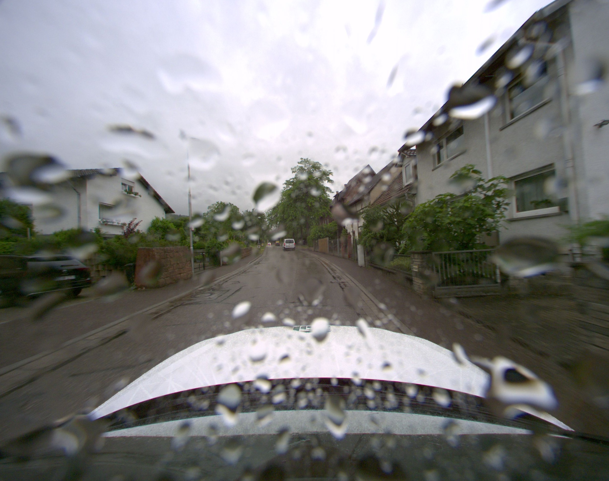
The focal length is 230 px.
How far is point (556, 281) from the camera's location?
5043 mm

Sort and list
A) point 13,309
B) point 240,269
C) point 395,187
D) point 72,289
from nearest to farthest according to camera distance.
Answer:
point 13,309, point 72,289, point 240,269, point 395,187

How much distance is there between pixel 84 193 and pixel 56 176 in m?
1.53

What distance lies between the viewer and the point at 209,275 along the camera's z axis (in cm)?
1088

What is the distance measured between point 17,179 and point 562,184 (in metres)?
26.0

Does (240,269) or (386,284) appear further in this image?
(240,269)

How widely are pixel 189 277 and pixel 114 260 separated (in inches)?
114

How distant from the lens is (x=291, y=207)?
1557 inches

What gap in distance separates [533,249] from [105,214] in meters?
24.2

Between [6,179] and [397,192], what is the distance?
2448cm

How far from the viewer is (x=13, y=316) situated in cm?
511

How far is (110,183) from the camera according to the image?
57.1ft

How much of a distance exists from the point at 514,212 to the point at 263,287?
772cm

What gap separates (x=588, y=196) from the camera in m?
4.73

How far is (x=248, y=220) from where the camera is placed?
3523 centimetres

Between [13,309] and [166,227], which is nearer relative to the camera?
[13,309]

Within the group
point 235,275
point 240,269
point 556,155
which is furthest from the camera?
point 240,269

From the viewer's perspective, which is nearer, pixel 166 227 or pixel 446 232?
pixel 446 232

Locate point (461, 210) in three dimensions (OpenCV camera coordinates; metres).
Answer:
(3.88, -0.72, 5.79)

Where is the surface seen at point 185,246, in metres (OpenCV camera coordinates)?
(-5.51, 0.32, 10.21)

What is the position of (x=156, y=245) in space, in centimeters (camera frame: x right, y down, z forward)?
(-658, 28, 983)

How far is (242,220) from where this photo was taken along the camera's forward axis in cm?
3509

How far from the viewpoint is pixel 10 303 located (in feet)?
20.3
